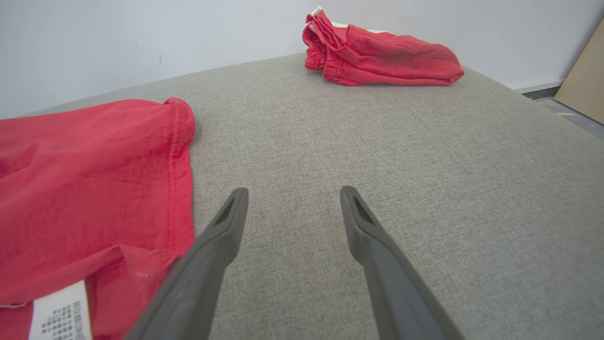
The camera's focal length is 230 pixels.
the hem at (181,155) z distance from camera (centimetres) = 19.1
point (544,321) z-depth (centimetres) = 10.4
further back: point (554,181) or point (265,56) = point (265,56)
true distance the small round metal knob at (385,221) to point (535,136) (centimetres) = No small round metal knob in view.
